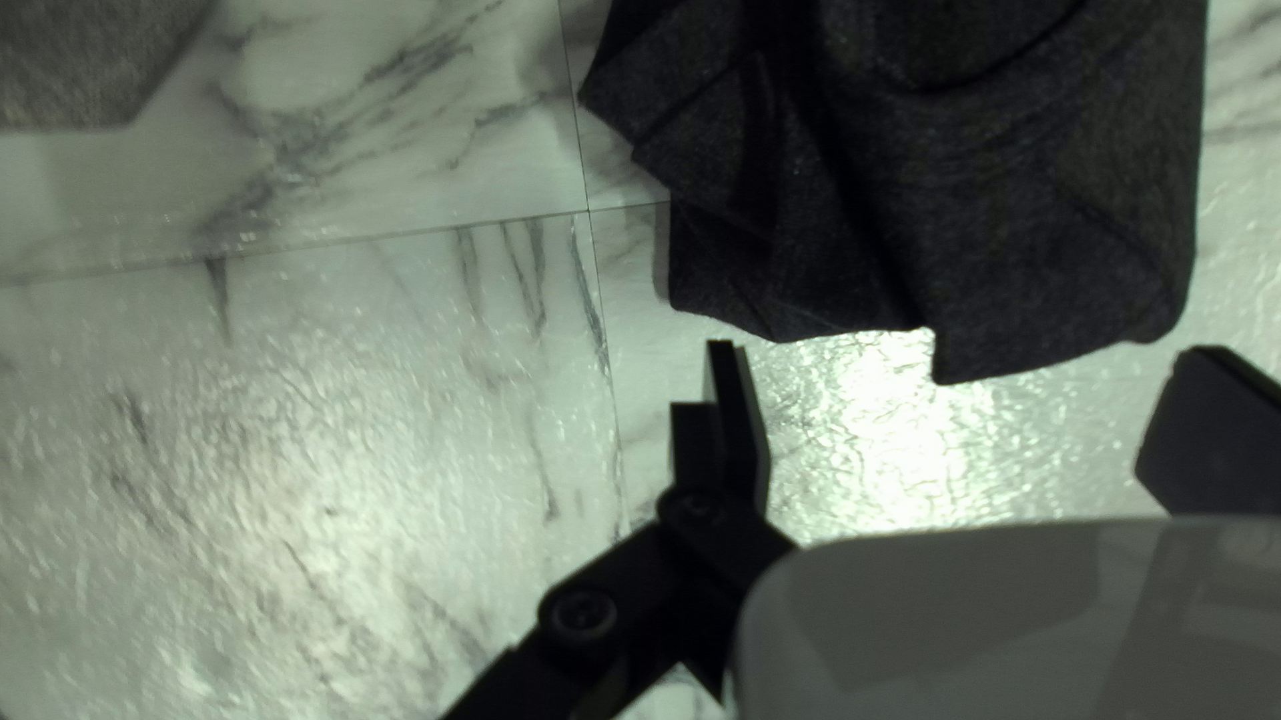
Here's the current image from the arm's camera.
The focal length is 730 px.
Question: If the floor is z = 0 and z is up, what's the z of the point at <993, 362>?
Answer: Approximately 7cm

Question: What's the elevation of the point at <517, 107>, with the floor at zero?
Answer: Approximately 0cm

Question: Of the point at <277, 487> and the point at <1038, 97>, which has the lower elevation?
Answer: The point at <277, 487>

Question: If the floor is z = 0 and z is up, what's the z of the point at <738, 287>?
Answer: Approximately 2cm

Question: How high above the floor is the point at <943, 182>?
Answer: Approximately 8cm

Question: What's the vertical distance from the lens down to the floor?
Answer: Approximately 27cm

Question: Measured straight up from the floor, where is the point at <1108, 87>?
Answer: Approximately 6cm

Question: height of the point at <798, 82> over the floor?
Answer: Approximately 7cm

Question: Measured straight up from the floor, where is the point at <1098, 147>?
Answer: Approximately 6cm

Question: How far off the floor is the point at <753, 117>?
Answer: Approximately 6cm

